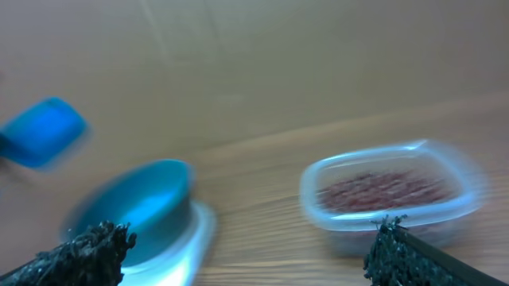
For a narrow frame that holds only half the photo, right or left, which half should go in so the blue scoop at pixel <24, 138> is included?
Answer: Left
Would cropping away the left half of this picture keep the part of the teal bowl at pixel <141, 199> in view?
Answer: No
